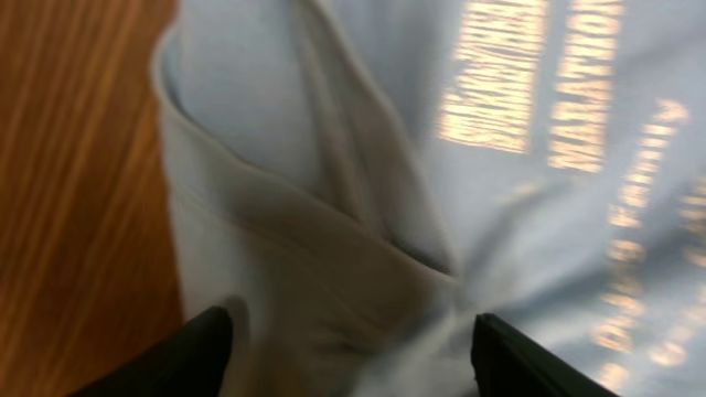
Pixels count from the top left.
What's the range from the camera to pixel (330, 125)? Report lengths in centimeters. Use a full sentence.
The distance between the lens and pixel (330, 125) is 10.5 centimeters.
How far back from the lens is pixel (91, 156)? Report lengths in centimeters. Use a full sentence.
The z-distance from the camera to pixel (91, 156) is 10.6 centimeters.
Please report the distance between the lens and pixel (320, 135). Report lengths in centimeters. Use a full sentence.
From the lens, pixel (320, 135) is about 10.5 centimeters away.
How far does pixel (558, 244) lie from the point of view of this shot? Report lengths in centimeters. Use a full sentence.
The camera is separated from pixel (558, 244) by 11.3 centimeters.
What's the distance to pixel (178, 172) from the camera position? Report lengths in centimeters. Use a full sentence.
Pixel (178, 172) lies at roughly 10.7 centimeters from the camera.
